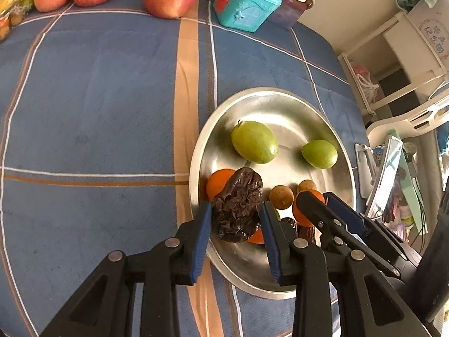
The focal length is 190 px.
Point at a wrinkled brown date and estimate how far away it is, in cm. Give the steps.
Location: (237, 206)
Opposite edges: (236, 243), (237, 169)
Size in pixels = sqrt((237 - 236)**2 + (243 - 169)**2) = 74 px
True size ~ 5.3 cm
Depth = focal length * true size / size in pixels = 190 * 5.3 / 74 = 13.6 cm
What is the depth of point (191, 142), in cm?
17.8
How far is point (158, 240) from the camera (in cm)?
14.1
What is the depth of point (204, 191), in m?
0.157
